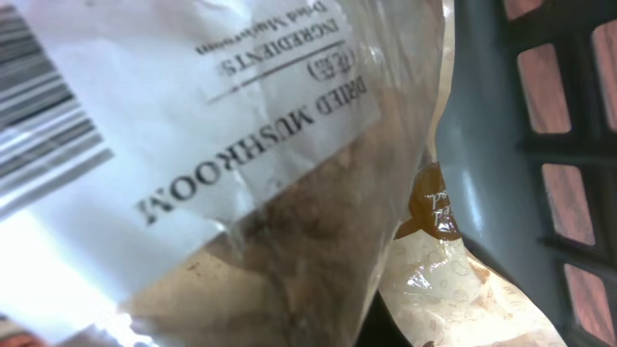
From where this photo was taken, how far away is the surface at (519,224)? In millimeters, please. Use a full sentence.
The z-distance from the camera to the surface at (519,224) is 108 mm.

